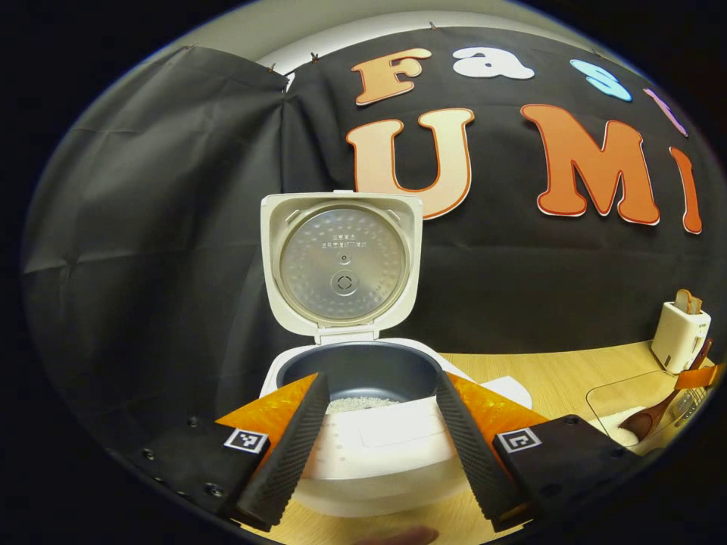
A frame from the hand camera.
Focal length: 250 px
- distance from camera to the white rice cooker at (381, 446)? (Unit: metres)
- approximately 0.106 metres
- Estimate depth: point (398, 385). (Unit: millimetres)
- approximately 361 millimetres
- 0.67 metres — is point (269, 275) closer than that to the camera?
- yes
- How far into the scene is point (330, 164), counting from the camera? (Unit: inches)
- approximately 27.3 inches
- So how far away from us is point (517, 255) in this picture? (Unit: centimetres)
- approximately 43.0 centimetres
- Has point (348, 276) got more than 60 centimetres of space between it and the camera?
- no
